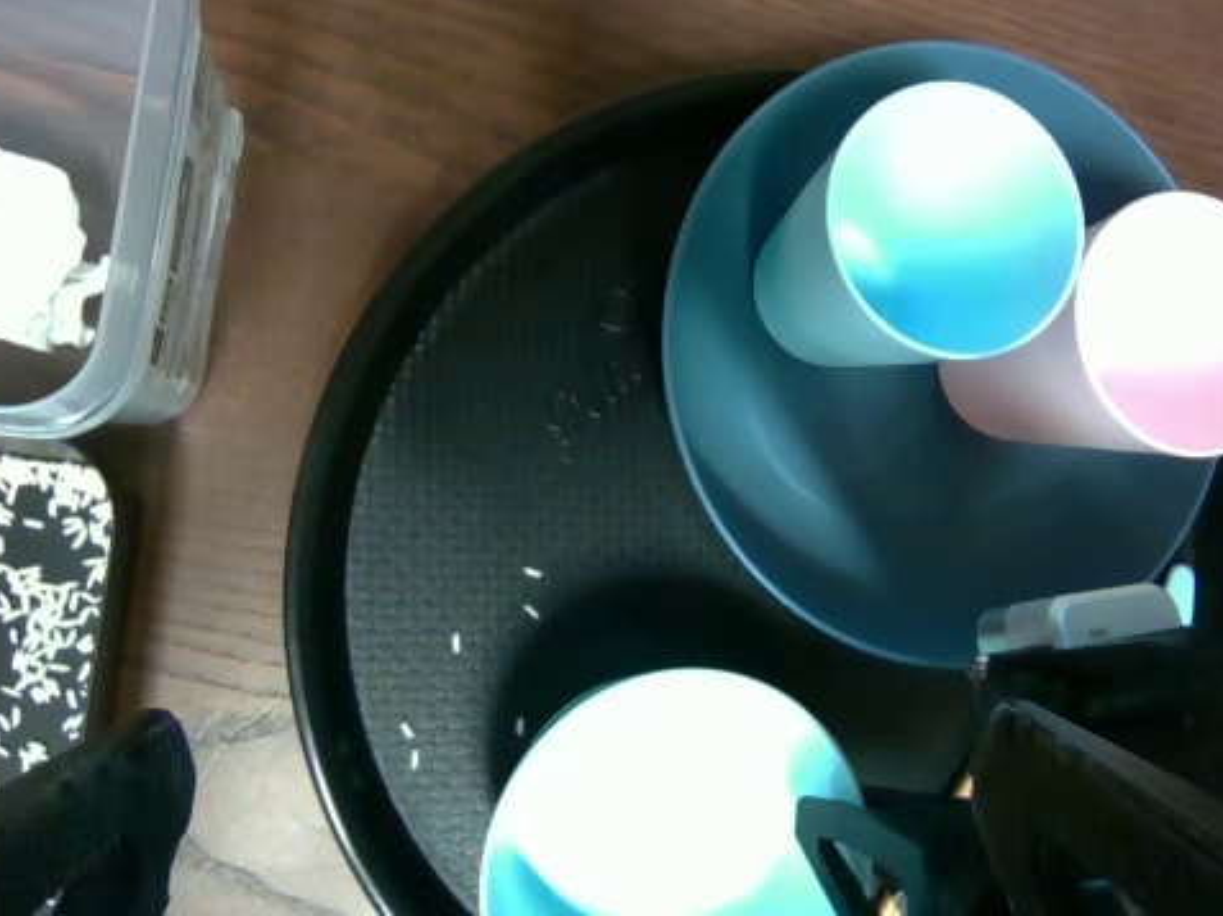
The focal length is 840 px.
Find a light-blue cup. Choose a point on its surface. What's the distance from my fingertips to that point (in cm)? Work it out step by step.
Where the fingertips would meet: pixel (577, 751), depth ~ 9.5 cm
Light-blue cup: pixel (919, 262), depth ~ 27.3 cm
Forward = object depth - fingertip depth = 27.3 - 9.5 = 17.8 cm
Right of the fingertips ~ 11.1 cm
Down from the fingertips ~ -9.7 cm
Total distance = sqrt(forward**2 + right**2 + down**2) = sqrt(17.8**2 + 11.1**2 + (-9.7)**2) = 23.1 cm
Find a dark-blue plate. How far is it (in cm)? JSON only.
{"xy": [906, 522], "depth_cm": 30.6}
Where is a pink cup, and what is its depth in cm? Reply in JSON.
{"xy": [1157, 373], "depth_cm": 23.5}
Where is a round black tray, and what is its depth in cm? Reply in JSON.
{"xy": [496, 496], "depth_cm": 28.3}
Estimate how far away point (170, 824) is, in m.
0.091
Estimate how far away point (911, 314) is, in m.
0.271
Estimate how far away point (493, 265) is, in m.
0.287
